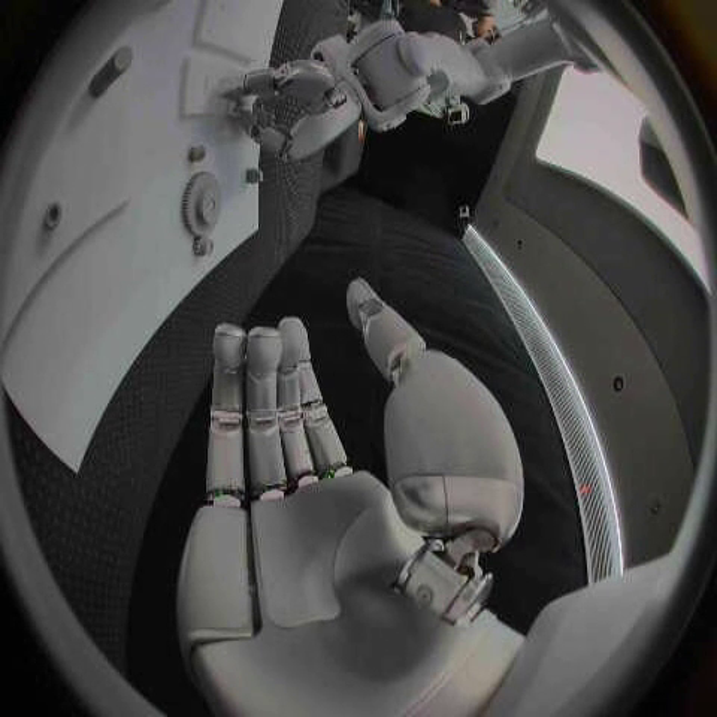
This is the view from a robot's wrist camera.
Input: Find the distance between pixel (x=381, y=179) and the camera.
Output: Roughly 128.4cm
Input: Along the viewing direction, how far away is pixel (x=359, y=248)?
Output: Roughly 94.5cm
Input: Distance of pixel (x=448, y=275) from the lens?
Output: Roughly 106.2cm
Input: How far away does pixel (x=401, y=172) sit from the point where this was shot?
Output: Roughly 123.3cm
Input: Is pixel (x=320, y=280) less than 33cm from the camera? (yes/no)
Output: No
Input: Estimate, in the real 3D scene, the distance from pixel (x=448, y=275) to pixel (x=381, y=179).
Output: Roughly 79.4cm
